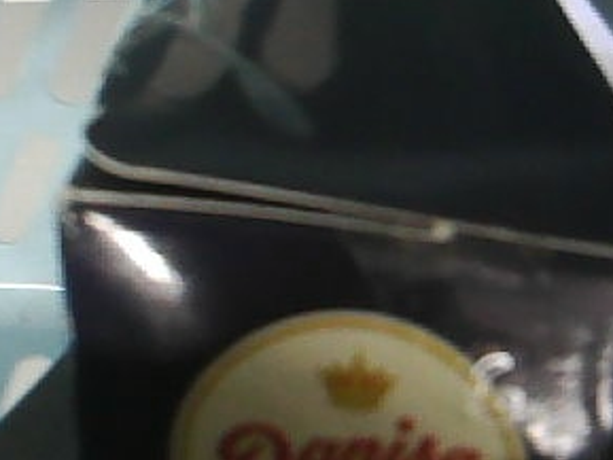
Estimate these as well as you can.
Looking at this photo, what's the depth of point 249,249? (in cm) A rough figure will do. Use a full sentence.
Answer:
The picture puts point 249,249 at a depth of 7 cm.
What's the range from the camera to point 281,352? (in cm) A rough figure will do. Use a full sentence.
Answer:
Along the camera's viewing axis, point 281,352 is 7 cm out.
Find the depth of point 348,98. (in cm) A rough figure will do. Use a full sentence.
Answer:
Measured from the camera, point 348,98 is 8 cm away.
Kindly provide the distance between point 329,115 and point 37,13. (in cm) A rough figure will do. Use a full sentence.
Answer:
A string stretched from point 329,115 to point 37,13 would measure 18 cm.
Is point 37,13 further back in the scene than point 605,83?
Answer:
Yes.
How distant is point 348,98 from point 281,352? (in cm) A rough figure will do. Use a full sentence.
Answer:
The distance from point 281,352 to point 348,98 is 2 cm.
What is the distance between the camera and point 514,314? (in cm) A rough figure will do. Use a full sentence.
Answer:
Along the camera's viewing axis, point 514,314 is 7 cm out.
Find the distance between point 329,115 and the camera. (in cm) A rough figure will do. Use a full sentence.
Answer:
Point 329,115 lies at roughly 7 cm from the camera.
